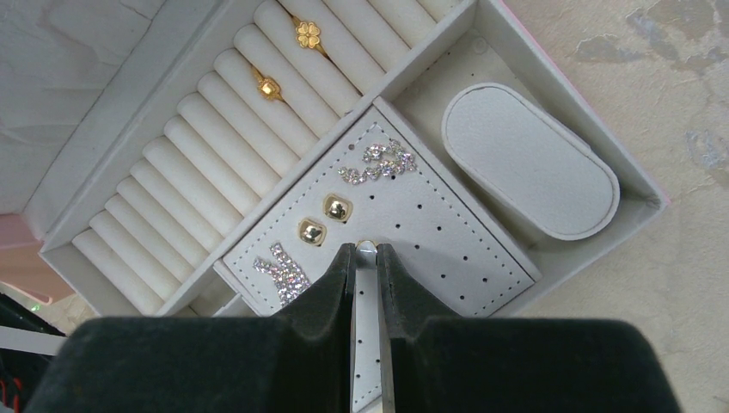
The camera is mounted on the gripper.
breadth of the oval white cushion at pixel [529, 161]: 0.034 metres
the oval white cushion at pixel [529, 161] longest dimension: 0.071 metres
estimated 3D distance, the tiny gold stud at pixel [366, 245] to the oval white cushion at pixel [529, 161]: 0.071 metres
the oval white cushion at pixel [529, 161] depth: 0.133 metres
the tiny gold stud at pixel [366, 245] depth (from camera): 0.156 metres
